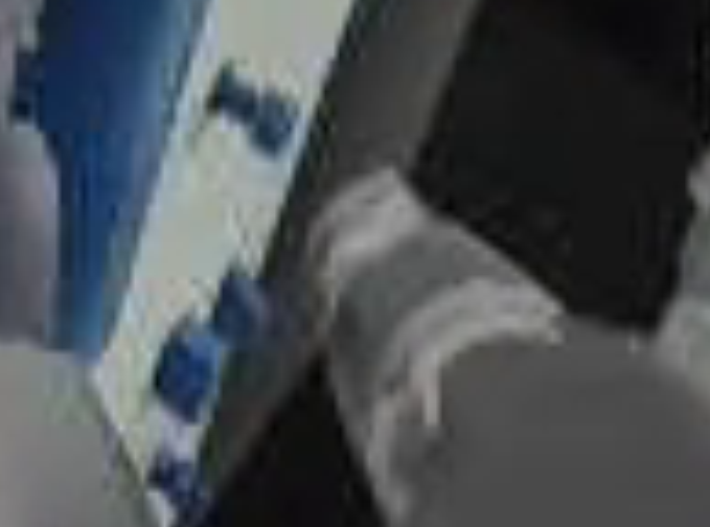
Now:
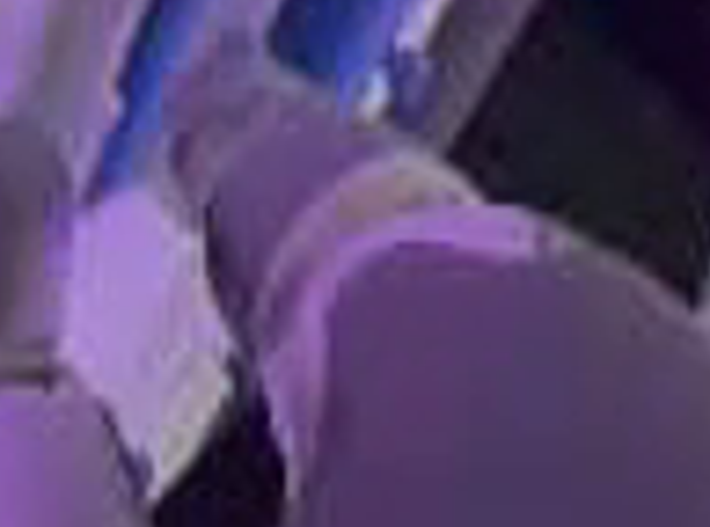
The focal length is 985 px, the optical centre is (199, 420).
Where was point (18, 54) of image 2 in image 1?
out of view
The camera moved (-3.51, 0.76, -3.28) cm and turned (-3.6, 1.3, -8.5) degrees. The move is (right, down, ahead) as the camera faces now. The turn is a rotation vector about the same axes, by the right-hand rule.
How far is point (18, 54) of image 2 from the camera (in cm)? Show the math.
In image 1: out of view, so can't triangulate
Estimated depth: about 13.5 cm
